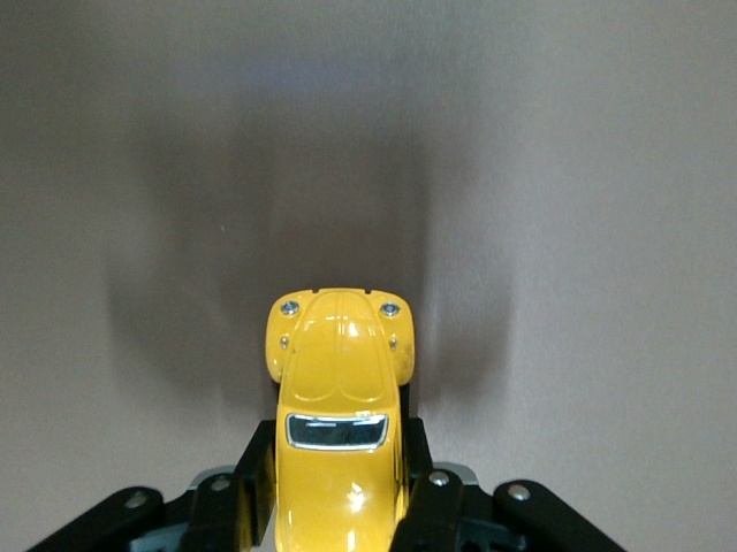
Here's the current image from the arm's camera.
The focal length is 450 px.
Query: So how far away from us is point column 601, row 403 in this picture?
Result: Approximately 15.4 centimeters.
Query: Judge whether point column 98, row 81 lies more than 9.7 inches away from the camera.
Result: no
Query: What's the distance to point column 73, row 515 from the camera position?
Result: 16.1 centimeters, roughly.
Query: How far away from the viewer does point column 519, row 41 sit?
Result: About 13.6 centimeters from the camera.
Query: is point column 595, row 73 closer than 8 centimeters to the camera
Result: no
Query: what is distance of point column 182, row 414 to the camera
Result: It's 15.5 centimeters away.
